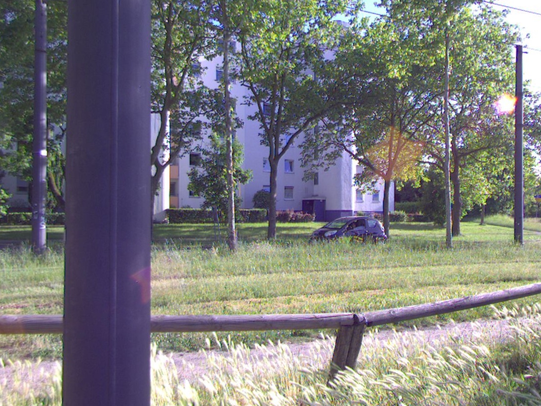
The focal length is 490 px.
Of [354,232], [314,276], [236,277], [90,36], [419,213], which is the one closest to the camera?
[90,36]

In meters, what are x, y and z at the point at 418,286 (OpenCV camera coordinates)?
(2.63, 1.42, 8.56)

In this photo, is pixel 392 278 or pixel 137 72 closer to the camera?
pixel 137 72

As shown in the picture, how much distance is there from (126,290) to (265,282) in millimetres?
2421

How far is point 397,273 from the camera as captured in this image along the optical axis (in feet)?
32.8

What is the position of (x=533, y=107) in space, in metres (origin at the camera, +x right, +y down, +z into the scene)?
(16.44, -5.69, 29.81)

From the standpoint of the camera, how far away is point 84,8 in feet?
6.11

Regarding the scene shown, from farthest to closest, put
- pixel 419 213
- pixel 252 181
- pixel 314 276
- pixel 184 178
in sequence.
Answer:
pixel 419 213, pixel 252 181, pixel 184 178, pixel 314 276

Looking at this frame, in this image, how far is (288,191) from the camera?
5326 cm

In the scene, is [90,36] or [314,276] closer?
[90,36]

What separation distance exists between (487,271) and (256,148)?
136 feet

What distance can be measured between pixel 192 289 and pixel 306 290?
6.44 ft

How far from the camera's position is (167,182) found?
47.1m

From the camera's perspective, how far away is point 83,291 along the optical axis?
7.73 meters

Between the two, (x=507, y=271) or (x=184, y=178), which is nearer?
(x=507, y=271)

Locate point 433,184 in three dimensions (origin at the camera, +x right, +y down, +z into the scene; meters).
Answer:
(16.15, -1.73, 47.72)

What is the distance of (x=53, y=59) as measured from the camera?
1.92m

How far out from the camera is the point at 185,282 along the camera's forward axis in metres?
8.60

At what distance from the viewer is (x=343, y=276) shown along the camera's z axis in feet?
31.9

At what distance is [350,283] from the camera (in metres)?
9.14

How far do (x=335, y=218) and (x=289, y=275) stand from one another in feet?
138

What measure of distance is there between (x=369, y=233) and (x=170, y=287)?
10.5 metres

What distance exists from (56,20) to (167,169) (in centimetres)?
4518
